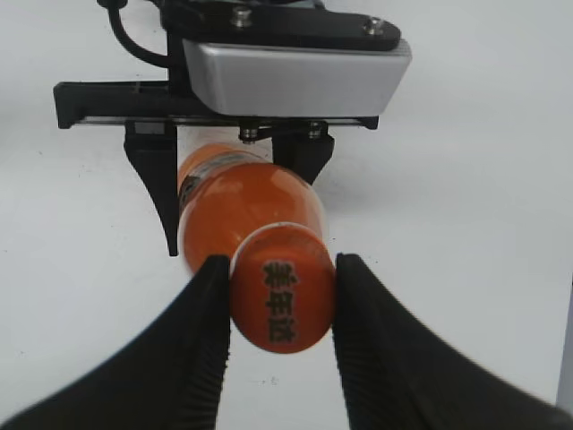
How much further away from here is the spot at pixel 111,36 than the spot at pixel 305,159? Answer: My estimate is 0.078 m.
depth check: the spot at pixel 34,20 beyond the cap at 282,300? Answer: Yes
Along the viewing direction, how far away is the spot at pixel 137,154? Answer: Depth: 0.198 m.
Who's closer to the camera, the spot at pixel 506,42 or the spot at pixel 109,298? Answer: The spot at pixel 109,298 is nearer the lens.
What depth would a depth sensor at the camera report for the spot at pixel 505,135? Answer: Roughly 0.405 m.
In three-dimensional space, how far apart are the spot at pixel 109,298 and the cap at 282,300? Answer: 0.268 m
